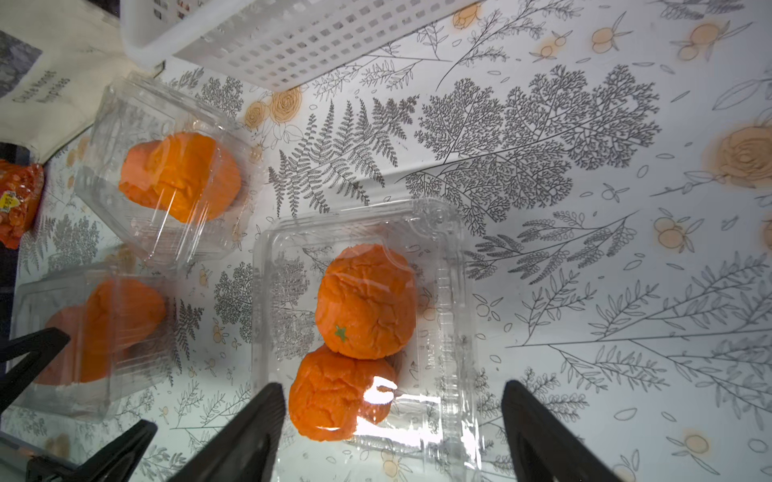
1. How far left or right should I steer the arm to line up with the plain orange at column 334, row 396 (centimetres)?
Estimate: 3 cm left.
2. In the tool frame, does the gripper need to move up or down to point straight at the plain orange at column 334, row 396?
The gripper should go down.
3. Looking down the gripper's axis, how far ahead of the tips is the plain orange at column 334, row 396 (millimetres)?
Close to 39 mm.
